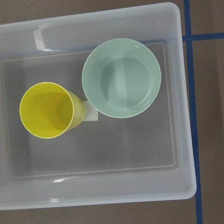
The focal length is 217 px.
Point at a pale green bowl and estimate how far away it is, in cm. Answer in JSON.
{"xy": [122, 77], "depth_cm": 36.6}
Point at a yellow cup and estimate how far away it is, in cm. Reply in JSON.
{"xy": [48, 110], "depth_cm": 35.1}
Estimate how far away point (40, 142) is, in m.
0.38
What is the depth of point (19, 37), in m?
0.31
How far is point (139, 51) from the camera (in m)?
0.34
